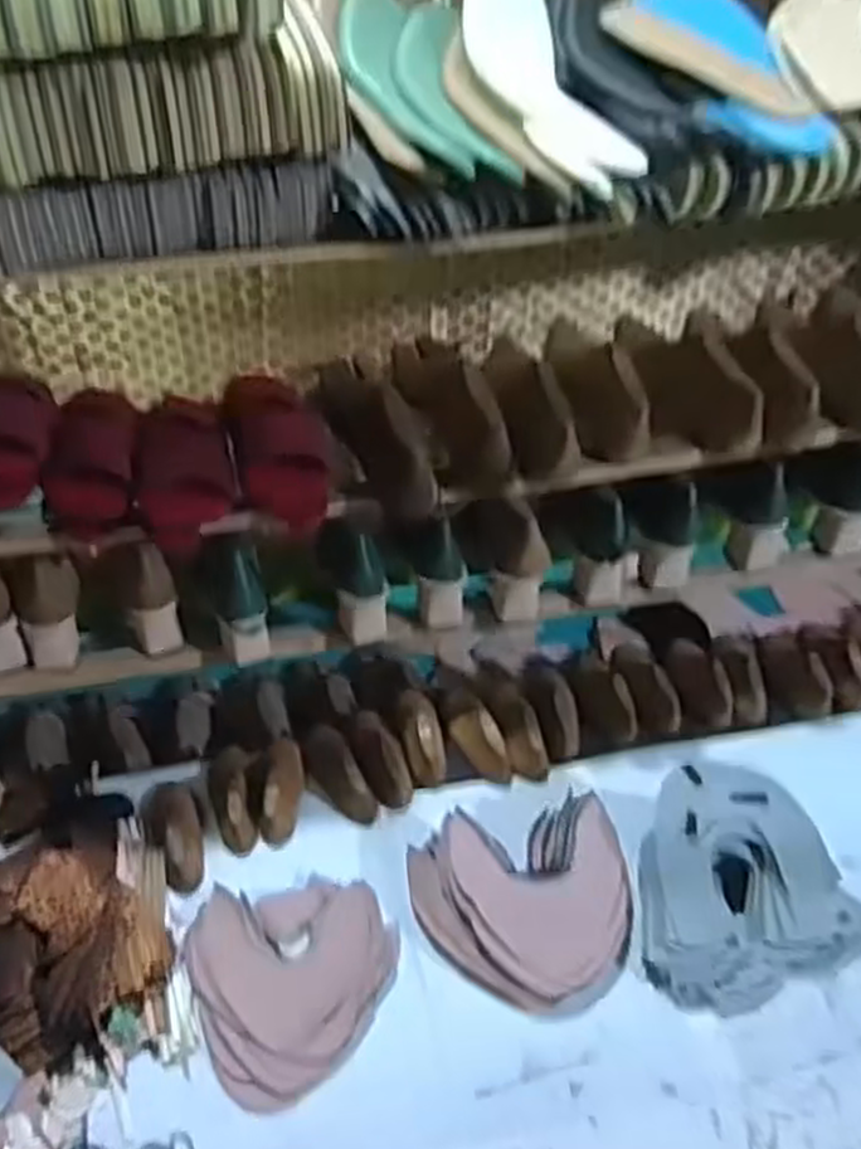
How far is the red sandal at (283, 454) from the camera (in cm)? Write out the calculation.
Edge pixels: (264, 374), (303, 533)
Physical span ≈ 16.4 cm
Span in pixels = √((303 - 264)² + (533 - 374)²) = 164 px
Focal length ≈ 940 px
Distance from the camera = focal length · physical span / span in pixels = 940 · 16.4 / 164 = 94.0 cm
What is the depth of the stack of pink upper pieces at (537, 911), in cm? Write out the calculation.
Edge pixels: (410, 904), (633, 904)
Physical span ≈ 21.7 cm
Span in pixels = 633 - 410 = 223 px
Distance from the camera = focal length · physical span / span in pixels = 940 · 21.7 / 223 = 91.5 cm
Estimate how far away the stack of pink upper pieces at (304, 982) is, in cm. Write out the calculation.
Edge pixels: (287, 890), (287, 1109)
Physical span ≈ 21.0 cm
Span in pixels = 1109 - 890 = 219 px
Distance from the camera = focal length · physical span / span in pixels = 940 · 21.0 / 219 = 90.1 cm
